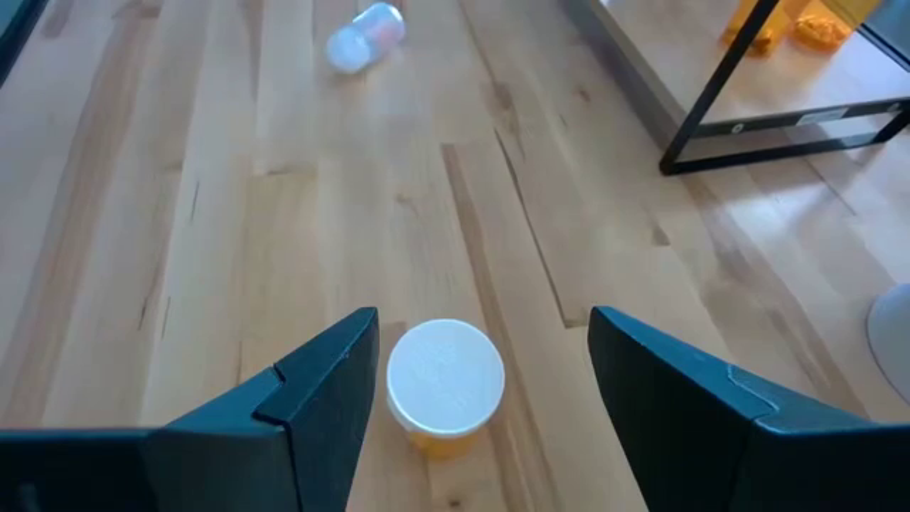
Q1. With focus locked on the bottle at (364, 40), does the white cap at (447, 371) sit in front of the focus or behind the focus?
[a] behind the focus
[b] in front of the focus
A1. b

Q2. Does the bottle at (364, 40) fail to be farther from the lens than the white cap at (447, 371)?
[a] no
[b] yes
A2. a

